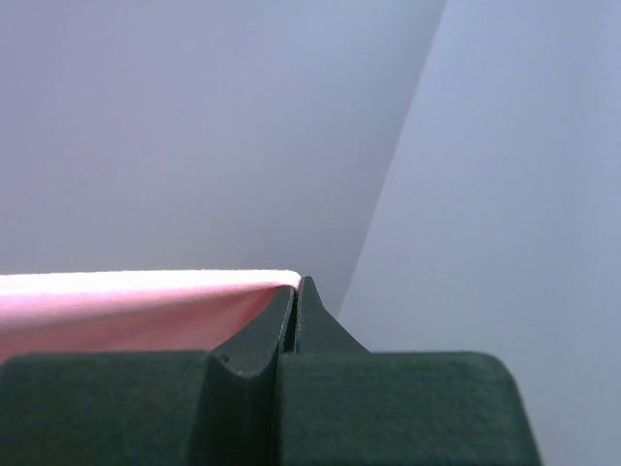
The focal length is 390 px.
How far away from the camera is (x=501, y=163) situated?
1.372 ft

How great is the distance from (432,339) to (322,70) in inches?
13.15

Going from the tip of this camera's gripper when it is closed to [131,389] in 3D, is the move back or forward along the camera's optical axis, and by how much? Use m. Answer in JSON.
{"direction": "back", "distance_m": 0.116}

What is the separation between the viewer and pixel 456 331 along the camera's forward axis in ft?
1.443

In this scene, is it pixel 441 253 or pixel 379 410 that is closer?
pixel 379 410

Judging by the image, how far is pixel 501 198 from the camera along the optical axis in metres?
0.416

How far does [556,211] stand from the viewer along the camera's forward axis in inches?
15.22

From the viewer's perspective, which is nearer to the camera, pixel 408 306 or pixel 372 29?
pixel 372 29

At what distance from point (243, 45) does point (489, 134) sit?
0.282 metres

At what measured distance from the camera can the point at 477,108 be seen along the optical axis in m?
0.436

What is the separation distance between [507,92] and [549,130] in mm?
63

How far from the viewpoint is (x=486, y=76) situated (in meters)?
0.433

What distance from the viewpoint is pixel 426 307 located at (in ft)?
1.525

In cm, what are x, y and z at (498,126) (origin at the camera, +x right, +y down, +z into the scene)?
(20.6, -12.1, 42.3)

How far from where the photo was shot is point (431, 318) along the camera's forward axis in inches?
18.13

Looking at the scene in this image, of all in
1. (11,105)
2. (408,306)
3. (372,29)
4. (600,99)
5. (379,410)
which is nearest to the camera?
(379,410)

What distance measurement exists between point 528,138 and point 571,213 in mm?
89

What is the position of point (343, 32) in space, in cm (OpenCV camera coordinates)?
(3.3, -22.3, 41.8)

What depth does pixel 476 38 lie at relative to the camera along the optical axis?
442 mm

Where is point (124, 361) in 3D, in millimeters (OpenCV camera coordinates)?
(-17, 11, 35)

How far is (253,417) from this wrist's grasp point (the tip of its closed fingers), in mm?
97

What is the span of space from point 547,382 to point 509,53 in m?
0.352

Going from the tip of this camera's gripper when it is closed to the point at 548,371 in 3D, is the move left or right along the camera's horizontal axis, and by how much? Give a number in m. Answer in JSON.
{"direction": "right", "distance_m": 0.243}

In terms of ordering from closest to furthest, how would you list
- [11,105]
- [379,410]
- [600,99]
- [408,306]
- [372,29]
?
[379,410] < [11,105] < [600,99] < [372,29] < [408,306]

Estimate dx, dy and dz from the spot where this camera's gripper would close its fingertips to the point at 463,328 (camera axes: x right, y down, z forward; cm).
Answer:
(17.7, 8.6, 28.6)

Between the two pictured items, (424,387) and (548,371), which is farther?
(548,371)

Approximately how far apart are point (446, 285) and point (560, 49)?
27.5 cm
